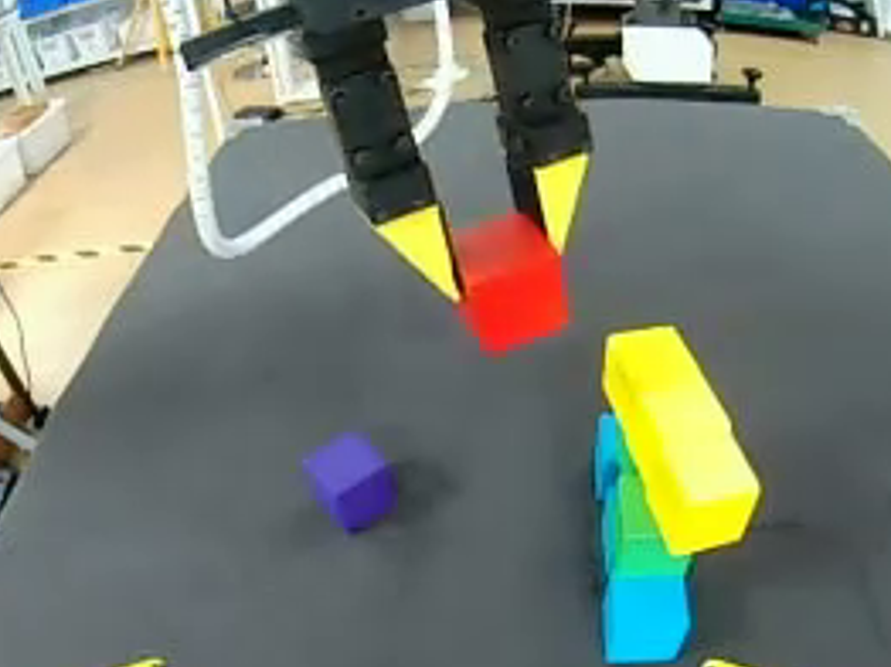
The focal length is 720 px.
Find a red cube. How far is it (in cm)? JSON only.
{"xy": [511, 267], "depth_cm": 22.3}
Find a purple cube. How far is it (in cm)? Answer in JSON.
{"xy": [351, 478], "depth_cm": 32.9}
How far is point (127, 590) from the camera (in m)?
0.326
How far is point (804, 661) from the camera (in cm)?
27.4
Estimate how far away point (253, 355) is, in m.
0.444
